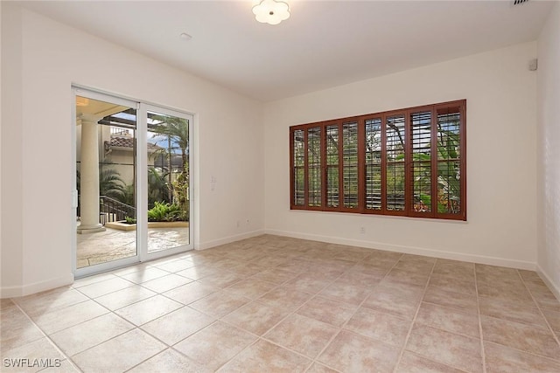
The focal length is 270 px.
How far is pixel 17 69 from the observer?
2695 mm

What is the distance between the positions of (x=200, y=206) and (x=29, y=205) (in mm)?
2190

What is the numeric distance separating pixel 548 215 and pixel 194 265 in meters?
4.28

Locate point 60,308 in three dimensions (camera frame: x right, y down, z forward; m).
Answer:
(-2.00, 1.12, 2.43)

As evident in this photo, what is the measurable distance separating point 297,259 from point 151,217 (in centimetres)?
228

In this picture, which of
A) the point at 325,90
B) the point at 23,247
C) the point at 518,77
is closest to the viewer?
the point at 23,247

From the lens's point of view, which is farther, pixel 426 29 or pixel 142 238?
pixel 142 238

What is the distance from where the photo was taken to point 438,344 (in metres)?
1.88

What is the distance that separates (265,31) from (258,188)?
3.29 metres

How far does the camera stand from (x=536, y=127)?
11.0 ft

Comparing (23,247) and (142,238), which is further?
(142,238)

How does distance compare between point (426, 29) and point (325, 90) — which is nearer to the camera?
point (426, 29)

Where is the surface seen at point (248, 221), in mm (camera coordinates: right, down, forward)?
(-650, 732, 5578)

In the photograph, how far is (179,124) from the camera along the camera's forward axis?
175 inches

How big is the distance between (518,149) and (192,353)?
437 cm

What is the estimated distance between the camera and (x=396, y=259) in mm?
3926

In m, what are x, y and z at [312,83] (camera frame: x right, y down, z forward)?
(0.59, -1.86, 4.80)

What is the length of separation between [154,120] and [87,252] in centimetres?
204

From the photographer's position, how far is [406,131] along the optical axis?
4.25 metres

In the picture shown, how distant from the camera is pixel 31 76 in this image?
2.77 meters

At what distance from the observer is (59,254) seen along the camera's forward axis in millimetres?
2980

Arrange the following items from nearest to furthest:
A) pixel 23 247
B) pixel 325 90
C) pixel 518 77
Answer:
1. pixel 23 247
2. pixel 518 77
3. pixel 325 90

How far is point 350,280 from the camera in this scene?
3113 mm
